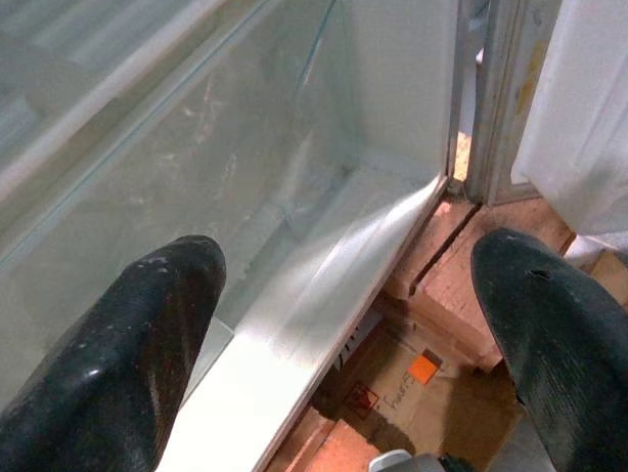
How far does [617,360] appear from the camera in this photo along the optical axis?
5.7 cm

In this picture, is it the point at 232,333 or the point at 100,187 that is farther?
the point at 232,333

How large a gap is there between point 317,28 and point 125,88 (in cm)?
15.4

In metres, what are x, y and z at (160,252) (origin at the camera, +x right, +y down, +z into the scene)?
(-0.030, 0.003, 0.082)

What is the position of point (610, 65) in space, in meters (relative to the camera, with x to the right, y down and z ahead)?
(0.162, -0.093, 0.225)

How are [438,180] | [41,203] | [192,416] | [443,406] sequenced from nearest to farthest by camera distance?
[41,203], [192,416], [438,180], [443,406]

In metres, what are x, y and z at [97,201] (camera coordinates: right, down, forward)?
(-0.113, -0.018, 0.220)

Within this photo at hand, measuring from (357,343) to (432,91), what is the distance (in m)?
0.365

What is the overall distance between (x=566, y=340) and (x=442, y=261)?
36.9 cm

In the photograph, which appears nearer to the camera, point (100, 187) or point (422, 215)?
point (100, 187)

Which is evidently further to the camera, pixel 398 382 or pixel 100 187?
pixel 398 382

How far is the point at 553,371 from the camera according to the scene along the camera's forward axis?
0.069m

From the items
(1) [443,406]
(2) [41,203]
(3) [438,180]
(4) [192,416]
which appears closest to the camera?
(2) [41,203]

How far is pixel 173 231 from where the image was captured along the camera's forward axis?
28.9 cm

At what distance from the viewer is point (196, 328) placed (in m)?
0.084

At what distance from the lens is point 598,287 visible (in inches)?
2.71

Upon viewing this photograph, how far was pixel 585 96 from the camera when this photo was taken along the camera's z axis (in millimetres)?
252

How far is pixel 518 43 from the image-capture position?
0.265m

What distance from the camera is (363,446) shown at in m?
0.460

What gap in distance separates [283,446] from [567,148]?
351mm

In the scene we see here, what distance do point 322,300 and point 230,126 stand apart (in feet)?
0.554

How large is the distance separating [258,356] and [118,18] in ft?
0.856

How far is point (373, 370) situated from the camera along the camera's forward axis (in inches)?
22.17
